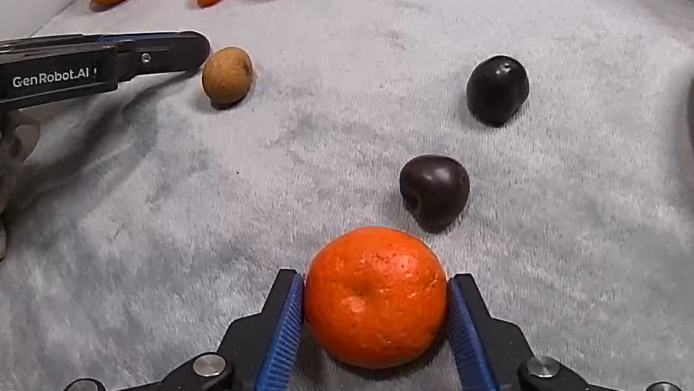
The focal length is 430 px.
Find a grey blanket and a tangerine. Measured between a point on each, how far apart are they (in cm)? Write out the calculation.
Grey blanket: pixel (614, 229), depth ≈ 13.5 cm
Tangerine: pixel (373, 283), depth ≈ 10.7 cm
Offset in the image plane ≈ 8.6 cm
Depth offset = 13.5 - 10.7 = 2.8 cm
Straight-line distance = sqrt(offset in the image plane^2 + depth offset^2) = sqrt(8.6^2 + 2.8^2) = 9.0 cm
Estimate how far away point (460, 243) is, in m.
0.142
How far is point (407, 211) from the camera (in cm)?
15.2
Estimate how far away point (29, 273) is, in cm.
15.2
